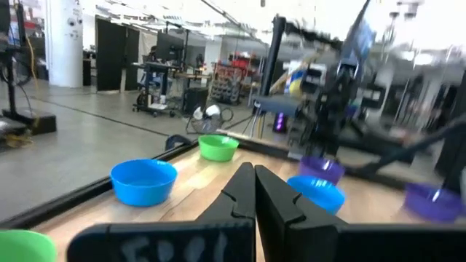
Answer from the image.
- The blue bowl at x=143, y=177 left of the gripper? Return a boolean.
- True
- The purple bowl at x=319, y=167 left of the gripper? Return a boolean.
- False
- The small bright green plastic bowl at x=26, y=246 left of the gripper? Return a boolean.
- True
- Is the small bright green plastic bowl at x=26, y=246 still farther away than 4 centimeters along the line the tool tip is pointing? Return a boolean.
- True
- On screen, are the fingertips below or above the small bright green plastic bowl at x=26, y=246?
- The fingertips appear above the small bright green plastic bowl at x=26, y=246 in the 2D image.
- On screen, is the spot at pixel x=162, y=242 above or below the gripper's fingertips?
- In the camera image, the spot at pixel x=162, y=242 is below the gripper's fingertips.
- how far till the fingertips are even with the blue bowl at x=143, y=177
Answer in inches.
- 10.3 inches or so.
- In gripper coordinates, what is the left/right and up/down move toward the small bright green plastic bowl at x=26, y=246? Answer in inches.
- Shift 9.3 inches to the left and 5.8 inches down.
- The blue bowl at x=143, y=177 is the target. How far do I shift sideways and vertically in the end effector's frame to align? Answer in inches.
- To center the blue bowl at x=143, y=177 on the tool axis, the gripper moves 6.8 inches to the left and 6.2 inches down.
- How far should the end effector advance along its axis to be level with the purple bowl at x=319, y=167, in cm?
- About 36.0 centimeters.
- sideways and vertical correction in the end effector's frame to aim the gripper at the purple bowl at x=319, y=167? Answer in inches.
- The sideways and vertical offset from the gripper's axis to the purple bowl at x=319, y=167 is 6.8 inches to the right and 7.5 inches down.
